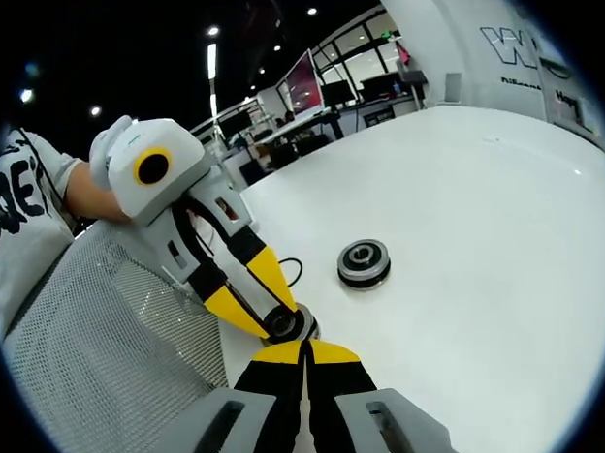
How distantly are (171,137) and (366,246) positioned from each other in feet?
0.517

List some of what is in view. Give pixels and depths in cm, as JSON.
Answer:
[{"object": "held wheel", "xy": [284, 323], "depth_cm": 12.9}]

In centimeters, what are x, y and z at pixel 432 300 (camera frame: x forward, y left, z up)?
(11.3, -9.0, -5.0)

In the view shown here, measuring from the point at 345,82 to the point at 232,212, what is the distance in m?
2.914

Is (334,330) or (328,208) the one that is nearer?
(334,330)

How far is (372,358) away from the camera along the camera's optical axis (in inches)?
3.98

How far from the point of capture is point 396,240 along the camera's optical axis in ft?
0.578

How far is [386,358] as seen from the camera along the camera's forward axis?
3.83 inches

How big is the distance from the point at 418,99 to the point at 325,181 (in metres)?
2.381

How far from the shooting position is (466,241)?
5.33 inches

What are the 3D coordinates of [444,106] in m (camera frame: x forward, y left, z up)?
(0.706, -0.695, 0.611)

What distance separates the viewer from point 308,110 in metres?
0.707

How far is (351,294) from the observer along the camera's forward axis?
0.492ft

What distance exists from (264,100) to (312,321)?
5715mm

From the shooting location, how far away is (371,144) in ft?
1.555

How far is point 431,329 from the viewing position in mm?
98

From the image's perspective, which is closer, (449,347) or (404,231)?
(449,347)

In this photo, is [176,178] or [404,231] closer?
[176,178]
